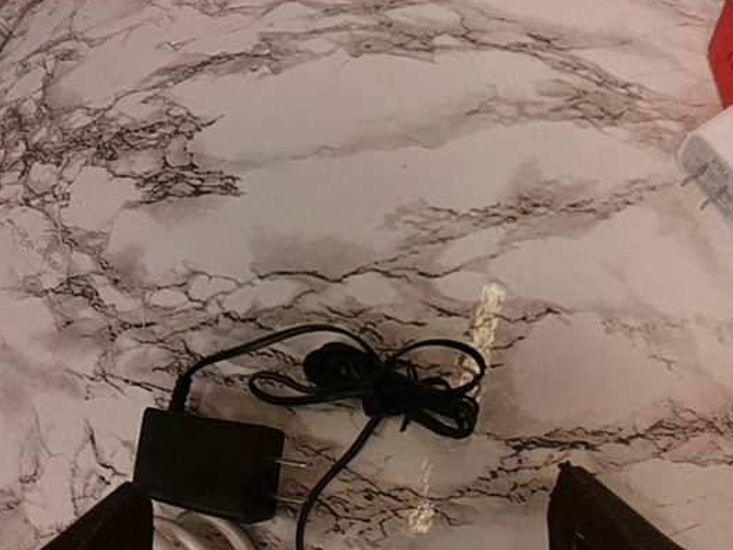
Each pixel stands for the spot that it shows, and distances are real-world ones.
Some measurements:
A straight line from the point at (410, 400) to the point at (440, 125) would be 126 millimetres long.
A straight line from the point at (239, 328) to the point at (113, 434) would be 78 millimetres long.
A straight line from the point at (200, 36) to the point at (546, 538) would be 340 millimetres long.
